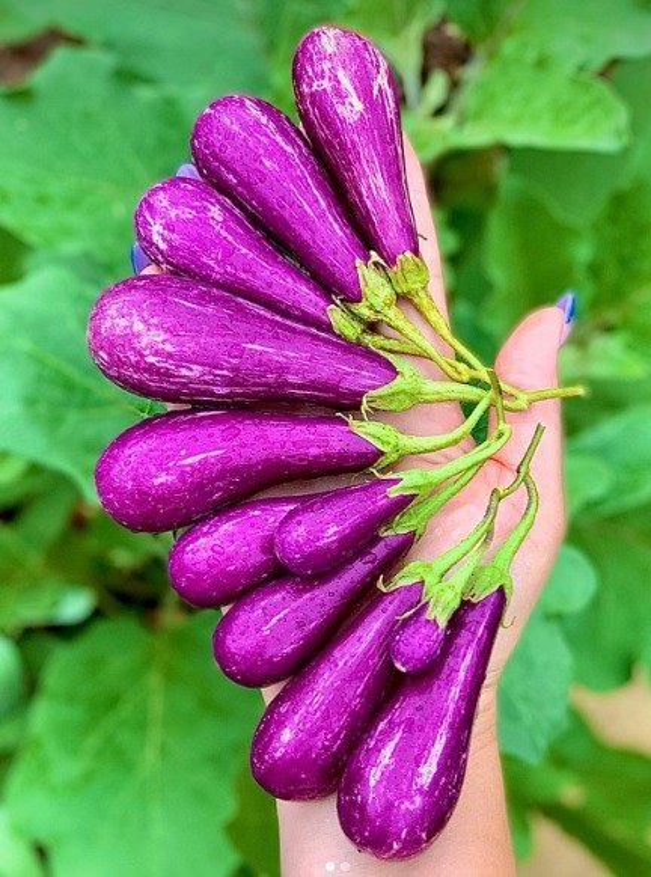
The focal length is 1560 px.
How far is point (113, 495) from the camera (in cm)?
42.2
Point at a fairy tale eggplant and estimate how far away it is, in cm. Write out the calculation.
Location: (235, 353)
Endpoints: (91, 323), (437, 392)
Apparent span = √((437 - 91)² + (392 - 323)²) = 353 px
Actual span ≈ 9.5 cm
Depth = focal length × actual span / apparent span = 1560 × 9.5 / 353 = 42.0 cm
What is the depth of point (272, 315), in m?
0.431
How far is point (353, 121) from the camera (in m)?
0.437
